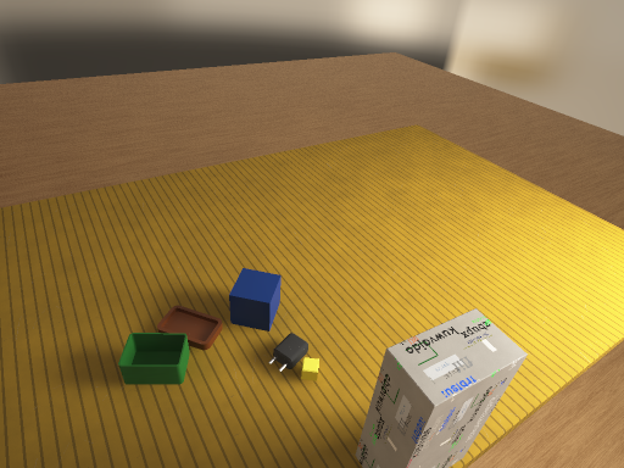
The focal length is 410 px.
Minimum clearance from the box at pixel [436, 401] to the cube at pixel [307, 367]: 4.3 inches
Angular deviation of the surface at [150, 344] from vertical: 0 deg
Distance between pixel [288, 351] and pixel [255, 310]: 3.2 inches
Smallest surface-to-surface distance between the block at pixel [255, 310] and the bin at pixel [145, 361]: 3.1 inches
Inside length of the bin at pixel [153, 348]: 3.0 inches
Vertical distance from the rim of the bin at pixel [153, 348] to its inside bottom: 1.5 inches
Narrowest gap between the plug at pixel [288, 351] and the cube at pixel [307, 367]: 0.3 inches
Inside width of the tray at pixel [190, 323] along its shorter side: 1.7 inches
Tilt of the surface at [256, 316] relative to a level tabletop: 90 deg
